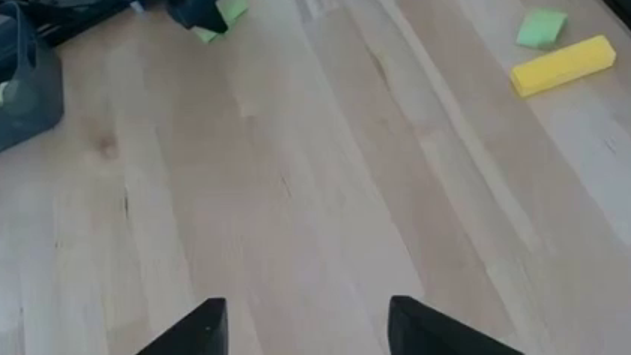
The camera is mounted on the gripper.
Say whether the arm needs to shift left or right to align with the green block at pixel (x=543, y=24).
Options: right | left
right
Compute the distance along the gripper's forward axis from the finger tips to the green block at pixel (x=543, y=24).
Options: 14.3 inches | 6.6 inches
14.3 inches
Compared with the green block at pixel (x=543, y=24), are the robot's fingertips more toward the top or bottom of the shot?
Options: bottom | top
bottom
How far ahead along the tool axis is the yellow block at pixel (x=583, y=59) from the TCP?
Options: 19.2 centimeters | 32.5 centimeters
32.5 centimeters
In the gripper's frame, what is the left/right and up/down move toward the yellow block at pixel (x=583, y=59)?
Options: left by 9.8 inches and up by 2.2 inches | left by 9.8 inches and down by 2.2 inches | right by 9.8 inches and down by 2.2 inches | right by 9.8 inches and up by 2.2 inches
right by 9.8 inches and up by 2.2 inches
